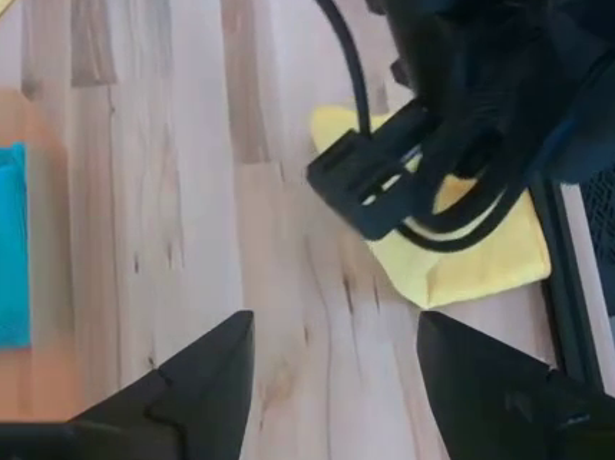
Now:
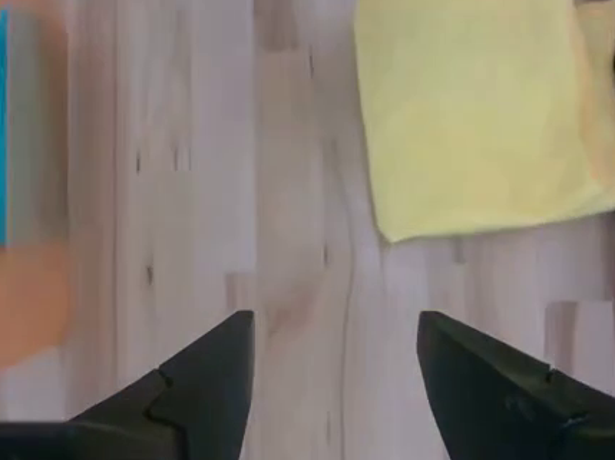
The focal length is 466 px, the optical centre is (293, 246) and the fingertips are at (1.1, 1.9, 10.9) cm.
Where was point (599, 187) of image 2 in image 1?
[525, 263]
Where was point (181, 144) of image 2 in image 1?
[174, 244]
